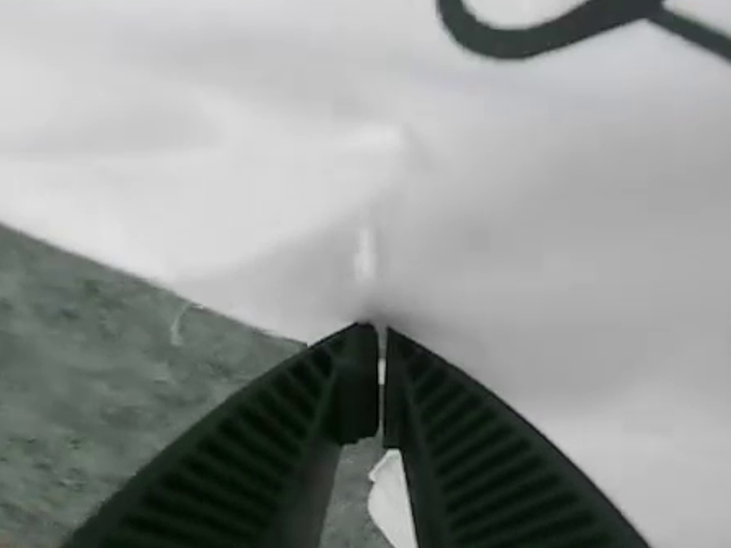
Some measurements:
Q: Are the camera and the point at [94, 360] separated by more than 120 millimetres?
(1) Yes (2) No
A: 1
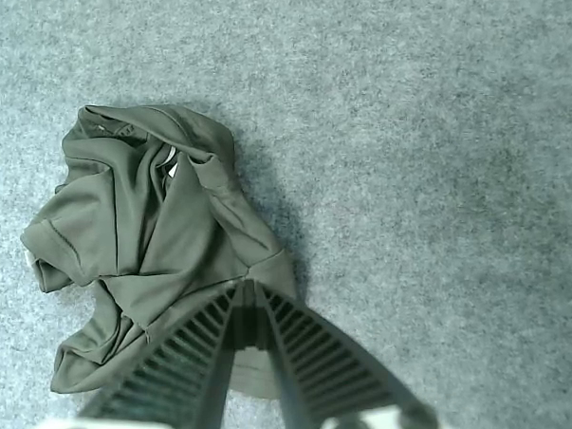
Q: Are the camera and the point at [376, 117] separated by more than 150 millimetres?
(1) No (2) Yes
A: 2
